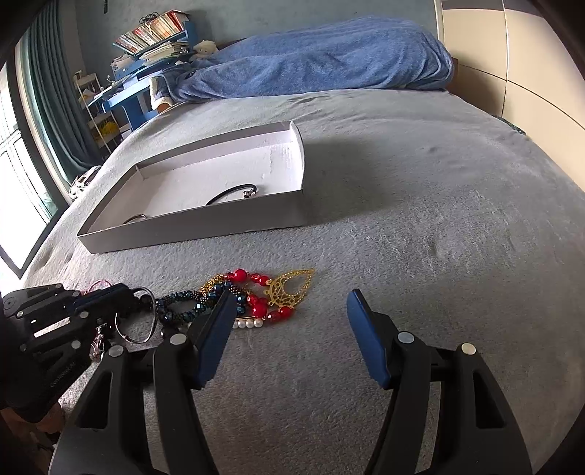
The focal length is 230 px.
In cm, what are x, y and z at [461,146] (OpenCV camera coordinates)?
(29.6, -16.0, 27.8)

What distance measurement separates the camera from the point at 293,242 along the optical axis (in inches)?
7.25

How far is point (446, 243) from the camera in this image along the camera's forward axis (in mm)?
156

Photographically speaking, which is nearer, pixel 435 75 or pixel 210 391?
pixel 210 391

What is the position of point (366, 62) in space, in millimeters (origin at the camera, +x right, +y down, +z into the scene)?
(306, -702, 647)

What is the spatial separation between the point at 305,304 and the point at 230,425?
0.092 meters

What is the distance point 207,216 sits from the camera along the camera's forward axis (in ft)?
0.593

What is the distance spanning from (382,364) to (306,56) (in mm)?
1020

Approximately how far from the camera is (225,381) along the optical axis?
111 millimetres

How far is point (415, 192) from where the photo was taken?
0.208m

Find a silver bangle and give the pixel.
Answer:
(137, 322)

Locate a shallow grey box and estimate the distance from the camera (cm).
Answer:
[205, 227], 19.0 cm

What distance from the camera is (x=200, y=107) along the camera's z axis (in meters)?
0.777

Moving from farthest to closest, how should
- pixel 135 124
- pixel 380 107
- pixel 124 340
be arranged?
1. pixel 135 124
2. pixel 380 107
3. pixel 124 340

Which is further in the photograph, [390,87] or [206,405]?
[390,87]

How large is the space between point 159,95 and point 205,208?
1.021 meters

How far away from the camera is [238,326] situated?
137 millimetres

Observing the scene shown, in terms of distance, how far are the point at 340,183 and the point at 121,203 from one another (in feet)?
1.080

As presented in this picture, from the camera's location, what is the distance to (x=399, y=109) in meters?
0.443
